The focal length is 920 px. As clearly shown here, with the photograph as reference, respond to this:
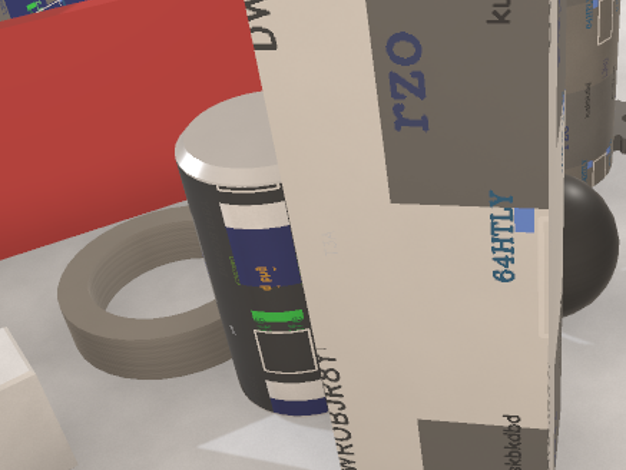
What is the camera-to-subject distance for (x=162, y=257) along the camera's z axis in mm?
491

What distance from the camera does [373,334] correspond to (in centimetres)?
27.3

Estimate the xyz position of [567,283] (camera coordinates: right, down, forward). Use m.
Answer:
(0.106, 0.020, 0.374)

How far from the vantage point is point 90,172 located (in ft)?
1.69

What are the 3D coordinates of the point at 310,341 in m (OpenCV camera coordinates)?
(-0.001, 0.041, 0.358)

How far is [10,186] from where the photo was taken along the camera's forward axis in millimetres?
502

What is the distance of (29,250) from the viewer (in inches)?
20.60

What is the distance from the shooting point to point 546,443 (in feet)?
0.92

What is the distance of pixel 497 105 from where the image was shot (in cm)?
21.7

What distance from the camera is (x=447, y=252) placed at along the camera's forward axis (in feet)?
0.81
